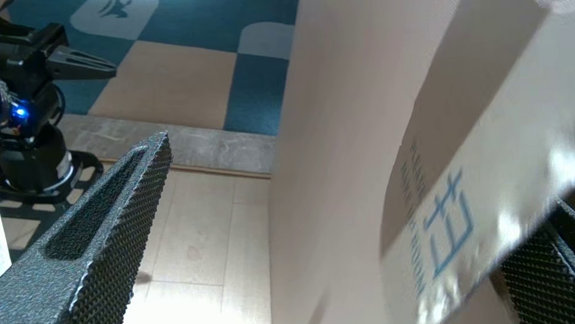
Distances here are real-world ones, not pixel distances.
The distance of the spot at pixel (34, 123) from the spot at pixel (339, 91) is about 385 millimetres.
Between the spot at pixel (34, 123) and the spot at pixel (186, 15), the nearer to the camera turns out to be the spot at pixel (34, 123).
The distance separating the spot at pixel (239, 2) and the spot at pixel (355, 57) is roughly 2310 millimetres.
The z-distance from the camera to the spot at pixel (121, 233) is 82 millimetres.
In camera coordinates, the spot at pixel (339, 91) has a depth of 501 millimetres.
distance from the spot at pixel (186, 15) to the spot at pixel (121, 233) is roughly 2465 millimetres
